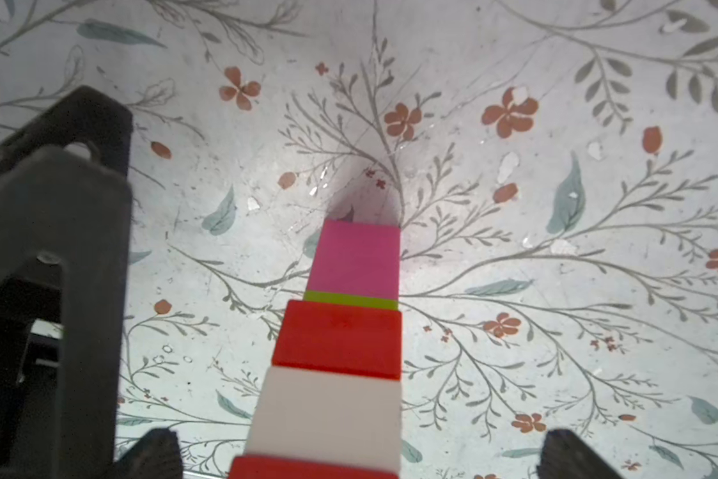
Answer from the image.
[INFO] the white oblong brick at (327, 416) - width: 19 mm
